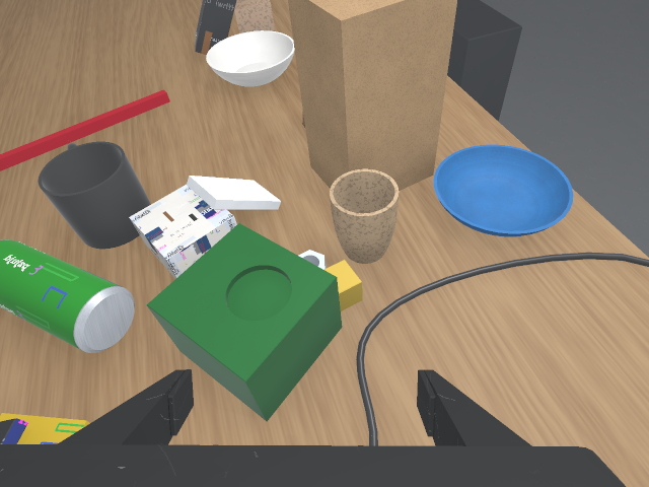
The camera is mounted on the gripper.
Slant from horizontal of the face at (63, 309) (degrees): 29
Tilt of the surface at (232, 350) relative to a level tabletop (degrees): 0
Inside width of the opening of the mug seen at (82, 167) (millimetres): 70
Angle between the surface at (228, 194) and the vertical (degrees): 54
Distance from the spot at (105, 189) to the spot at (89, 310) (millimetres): 116
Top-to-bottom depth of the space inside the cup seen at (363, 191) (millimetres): 63
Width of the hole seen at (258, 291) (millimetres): 44
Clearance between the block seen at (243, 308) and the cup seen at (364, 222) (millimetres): 51
